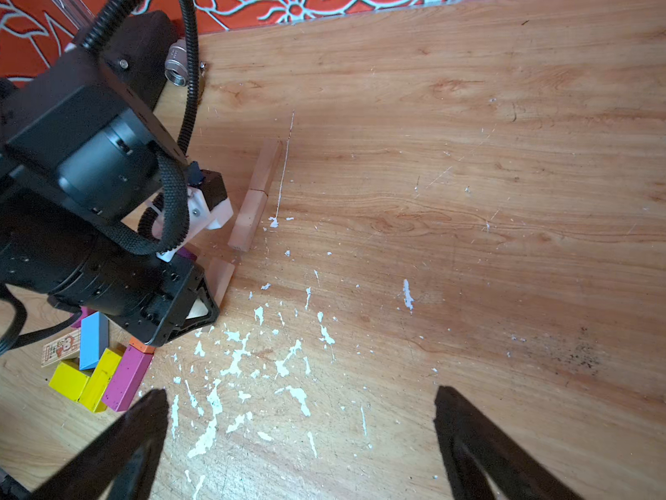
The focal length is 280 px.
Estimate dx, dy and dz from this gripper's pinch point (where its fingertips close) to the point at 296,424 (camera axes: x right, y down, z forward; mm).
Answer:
(-26, 106, 172)

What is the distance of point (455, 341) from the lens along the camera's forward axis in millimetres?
273

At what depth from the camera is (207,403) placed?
0.286m

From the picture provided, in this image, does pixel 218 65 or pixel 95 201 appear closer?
pixel 95 201

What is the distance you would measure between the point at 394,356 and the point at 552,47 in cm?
39.6

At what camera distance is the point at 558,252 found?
11.23 inches

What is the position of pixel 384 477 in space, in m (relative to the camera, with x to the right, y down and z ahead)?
(0.041, 0.178, 0.245)

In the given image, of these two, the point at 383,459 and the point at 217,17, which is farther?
the point at 217,17

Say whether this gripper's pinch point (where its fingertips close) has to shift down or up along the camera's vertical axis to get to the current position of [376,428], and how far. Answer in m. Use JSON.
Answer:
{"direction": "down", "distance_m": 0.099}

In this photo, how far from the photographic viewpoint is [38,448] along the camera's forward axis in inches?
11.72

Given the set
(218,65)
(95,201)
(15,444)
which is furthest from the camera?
(218,65)

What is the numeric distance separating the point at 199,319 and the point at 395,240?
22.5 cm

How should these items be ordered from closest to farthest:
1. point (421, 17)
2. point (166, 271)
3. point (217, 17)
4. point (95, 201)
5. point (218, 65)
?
point (95, 201) → point (166, 271) → point (421, 17) → point (218, 65) → point (217, 17)

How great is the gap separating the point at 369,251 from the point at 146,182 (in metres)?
0.223

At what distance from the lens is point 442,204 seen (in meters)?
0.321

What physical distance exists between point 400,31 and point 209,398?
1.738ft

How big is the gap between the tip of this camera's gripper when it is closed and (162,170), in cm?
13.7

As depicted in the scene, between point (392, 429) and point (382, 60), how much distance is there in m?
0.436

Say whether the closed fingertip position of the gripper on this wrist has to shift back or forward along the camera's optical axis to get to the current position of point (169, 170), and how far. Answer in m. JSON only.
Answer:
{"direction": "forward", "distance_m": 0.055}

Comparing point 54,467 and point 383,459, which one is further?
point 54,467

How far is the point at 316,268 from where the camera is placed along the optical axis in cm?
31.9

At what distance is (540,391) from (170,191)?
312mm

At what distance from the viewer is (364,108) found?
38.9cm

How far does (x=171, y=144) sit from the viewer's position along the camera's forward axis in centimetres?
16.2

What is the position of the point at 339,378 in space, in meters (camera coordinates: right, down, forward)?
(0.005, 0.116, 0.276)

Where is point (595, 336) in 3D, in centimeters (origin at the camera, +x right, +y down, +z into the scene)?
(21.3, 6.6, 25.8)

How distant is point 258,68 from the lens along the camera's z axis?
464 millimetres
